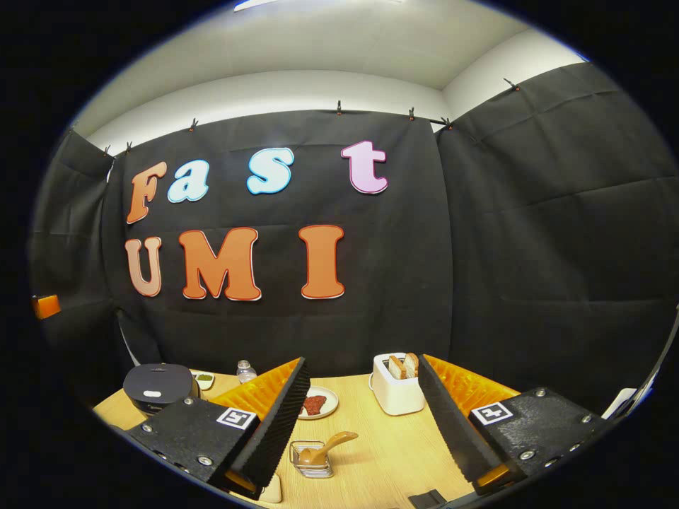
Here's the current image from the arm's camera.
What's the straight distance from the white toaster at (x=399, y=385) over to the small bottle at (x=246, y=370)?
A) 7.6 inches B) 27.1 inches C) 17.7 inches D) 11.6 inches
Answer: C)
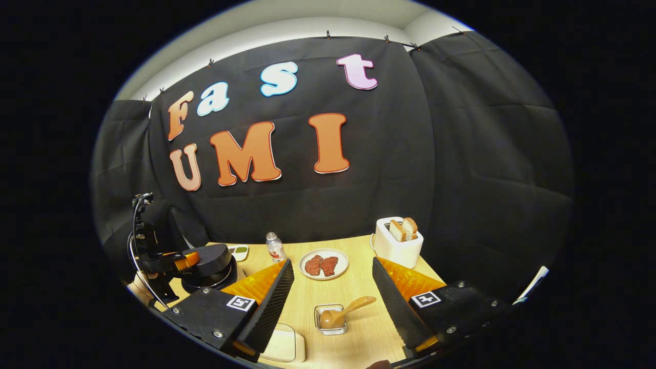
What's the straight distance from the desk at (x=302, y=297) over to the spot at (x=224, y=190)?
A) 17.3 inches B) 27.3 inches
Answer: B)
